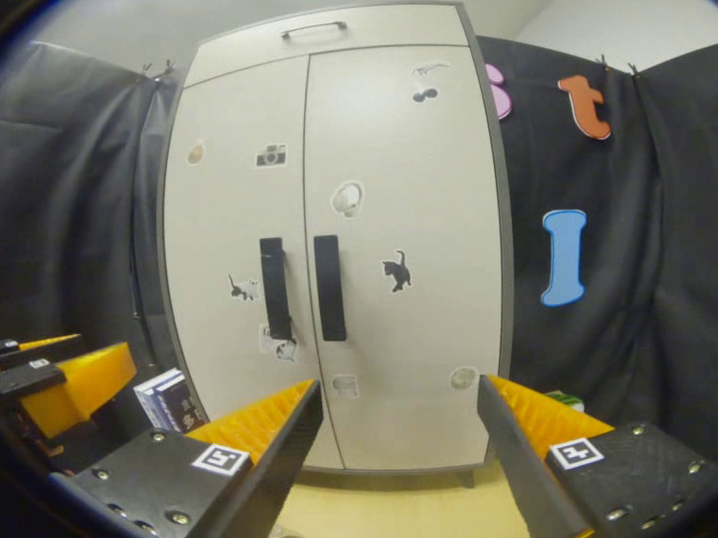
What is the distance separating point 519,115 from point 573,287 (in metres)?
0.567

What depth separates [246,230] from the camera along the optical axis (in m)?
0.391

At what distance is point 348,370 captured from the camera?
15.86 inches

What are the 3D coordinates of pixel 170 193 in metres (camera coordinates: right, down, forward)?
(-0.305, -0.131, 0.398)

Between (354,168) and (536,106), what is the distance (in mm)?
659

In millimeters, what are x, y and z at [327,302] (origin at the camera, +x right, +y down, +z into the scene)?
(-38, 45, 353)

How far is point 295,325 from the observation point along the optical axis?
40.1 cm

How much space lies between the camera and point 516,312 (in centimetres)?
72.4

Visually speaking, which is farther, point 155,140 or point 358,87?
point 155,140

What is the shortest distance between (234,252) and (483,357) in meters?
0.382

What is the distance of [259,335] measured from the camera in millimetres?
410

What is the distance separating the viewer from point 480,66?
0.321m

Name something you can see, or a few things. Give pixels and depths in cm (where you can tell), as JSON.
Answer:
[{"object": "wooden table", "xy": [404, 524]}, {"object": "grey cabinet", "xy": [394, 196], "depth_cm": 36.2}]

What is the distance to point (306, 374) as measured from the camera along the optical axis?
411 mm

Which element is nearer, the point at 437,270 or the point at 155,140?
the point at 437,270

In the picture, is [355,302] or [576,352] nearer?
[355,302]

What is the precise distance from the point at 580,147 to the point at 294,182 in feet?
2.559

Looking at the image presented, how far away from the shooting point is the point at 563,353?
2.340 ft
